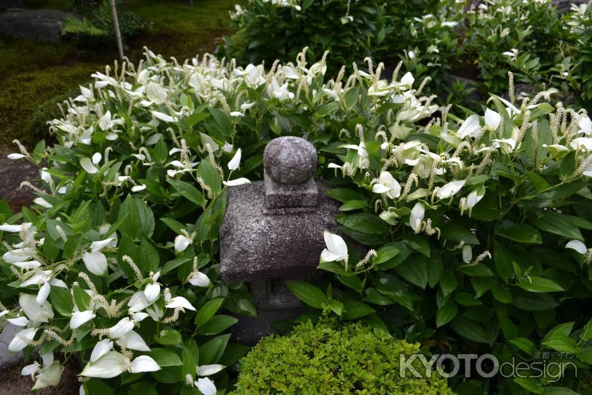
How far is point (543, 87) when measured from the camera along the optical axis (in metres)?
4.25

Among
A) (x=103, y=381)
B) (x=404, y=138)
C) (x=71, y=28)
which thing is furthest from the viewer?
(x=71, y=28)

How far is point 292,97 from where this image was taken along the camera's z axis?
2297 millimetres

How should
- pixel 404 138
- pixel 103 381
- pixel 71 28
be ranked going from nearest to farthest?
pixel 103 381
pixel 404 138
pixel 71 28

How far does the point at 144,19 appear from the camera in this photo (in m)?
7.54

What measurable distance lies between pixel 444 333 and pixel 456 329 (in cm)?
14

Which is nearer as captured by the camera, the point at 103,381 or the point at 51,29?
the point at 103,381

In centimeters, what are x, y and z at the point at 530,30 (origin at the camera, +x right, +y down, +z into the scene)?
(263, -187, 471)

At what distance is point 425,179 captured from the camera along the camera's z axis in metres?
1.78

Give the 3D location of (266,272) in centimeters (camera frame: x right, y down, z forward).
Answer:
(-12, 31, 173)

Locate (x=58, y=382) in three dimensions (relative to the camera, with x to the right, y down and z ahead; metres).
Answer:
(-1.03, 0.80, 1.82)

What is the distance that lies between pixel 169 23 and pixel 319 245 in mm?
7200

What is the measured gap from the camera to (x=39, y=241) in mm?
1767

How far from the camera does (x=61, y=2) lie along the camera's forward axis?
325 inches

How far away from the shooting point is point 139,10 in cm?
827

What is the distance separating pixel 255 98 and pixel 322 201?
2.31ft

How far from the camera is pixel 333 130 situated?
228cm

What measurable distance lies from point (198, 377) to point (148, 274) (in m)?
0.46

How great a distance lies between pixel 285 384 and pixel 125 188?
53.9 inches

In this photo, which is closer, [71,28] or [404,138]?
[404,138]

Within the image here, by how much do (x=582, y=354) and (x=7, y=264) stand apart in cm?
236

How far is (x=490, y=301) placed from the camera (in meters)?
1.89
